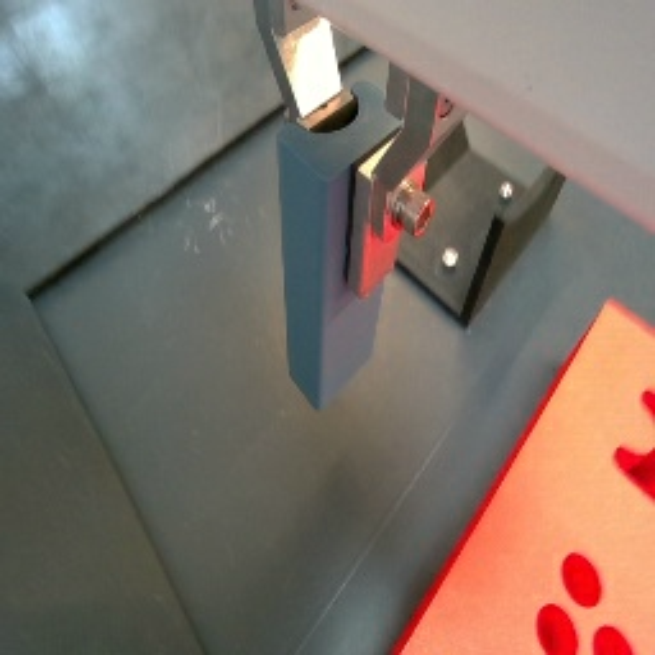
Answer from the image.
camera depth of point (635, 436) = 0.182 m.
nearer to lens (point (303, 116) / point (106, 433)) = Point (303, 116).
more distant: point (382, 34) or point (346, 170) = Point (346, 170).
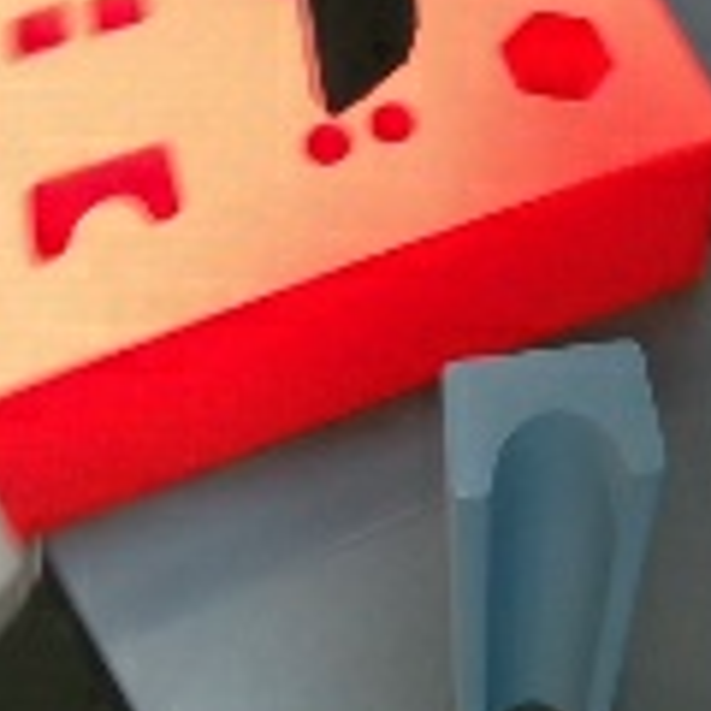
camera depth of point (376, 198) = 0.269 m.
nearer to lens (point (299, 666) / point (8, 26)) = Point (299, 666).
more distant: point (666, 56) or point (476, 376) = Point (666, 56).
